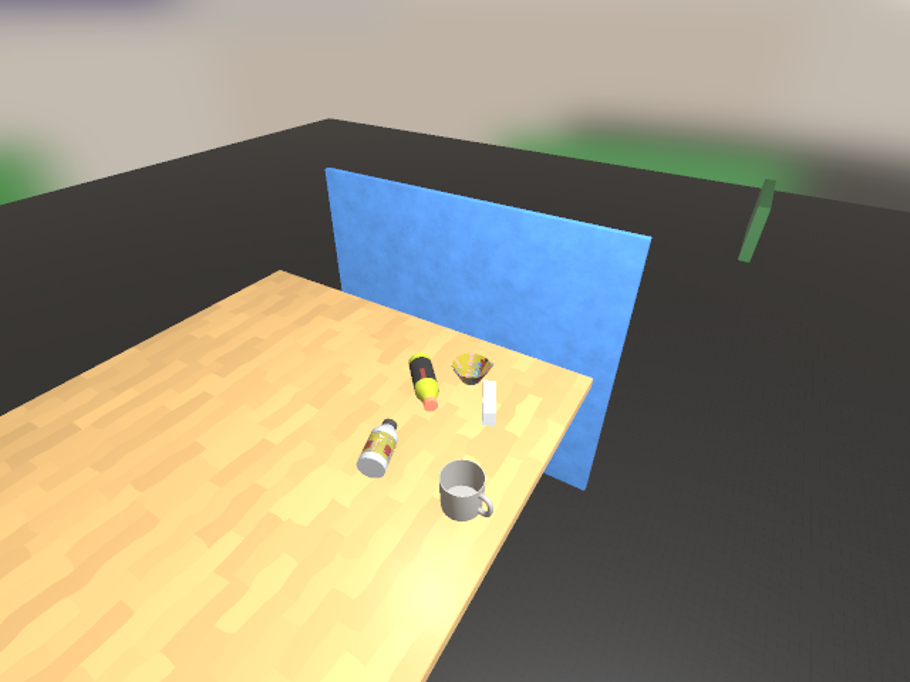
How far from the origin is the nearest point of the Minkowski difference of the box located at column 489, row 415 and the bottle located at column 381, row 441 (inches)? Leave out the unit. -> 6.8
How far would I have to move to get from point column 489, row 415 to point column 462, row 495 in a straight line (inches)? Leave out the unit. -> 7.2
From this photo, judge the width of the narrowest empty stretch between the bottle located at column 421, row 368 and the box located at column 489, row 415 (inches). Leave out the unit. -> 3.7
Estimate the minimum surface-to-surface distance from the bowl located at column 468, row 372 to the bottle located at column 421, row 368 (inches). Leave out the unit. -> 1.6
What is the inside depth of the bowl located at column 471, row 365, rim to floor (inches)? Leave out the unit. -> 1.3
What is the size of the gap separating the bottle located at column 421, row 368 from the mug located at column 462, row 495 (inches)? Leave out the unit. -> 7.4
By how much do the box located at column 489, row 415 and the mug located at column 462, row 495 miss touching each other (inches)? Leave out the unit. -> 6.1
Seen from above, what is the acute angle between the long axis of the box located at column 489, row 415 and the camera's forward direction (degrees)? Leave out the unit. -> 3
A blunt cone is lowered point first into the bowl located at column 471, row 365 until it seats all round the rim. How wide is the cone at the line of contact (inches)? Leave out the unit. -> 3.4
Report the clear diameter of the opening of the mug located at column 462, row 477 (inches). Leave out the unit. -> 3.0
